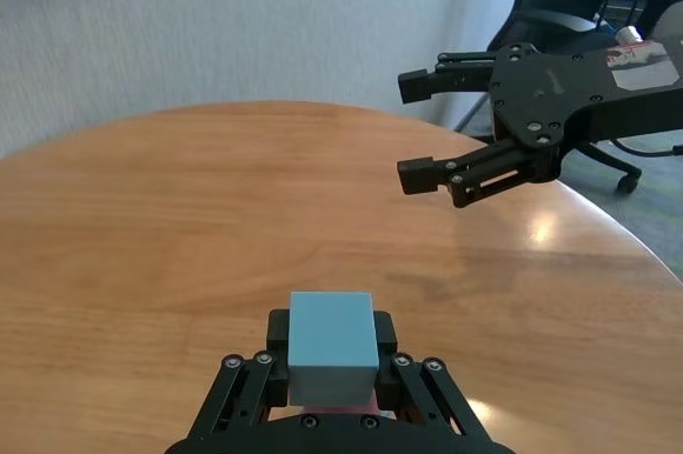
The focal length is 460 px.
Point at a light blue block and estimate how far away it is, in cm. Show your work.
Position in the image: (333, 360)
Edges: (333, 292), (333, 406)
Span in the image = 406 − 292 = 114 px
Actual span ≈ 3.9 cm
Depth = focal length × actual span ÷ span in the image = 460 × 3.9 ÷ 114 = 15.7 cm
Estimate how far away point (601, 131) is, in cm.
22.6
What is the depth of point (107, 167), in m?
0.422
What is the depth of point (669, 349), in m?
0.260
